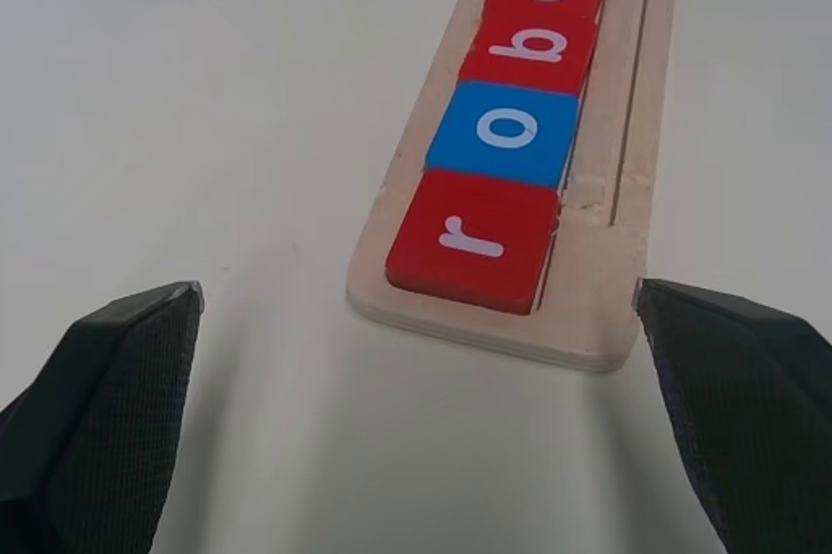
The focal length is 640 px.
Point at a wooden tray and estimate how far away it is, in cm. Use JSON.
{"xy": [583, 326], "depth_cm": 11.9}
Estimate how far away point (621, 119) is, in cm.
14.9
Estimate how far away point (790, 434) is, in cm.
6.7
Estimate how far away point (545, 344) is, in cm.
11.8
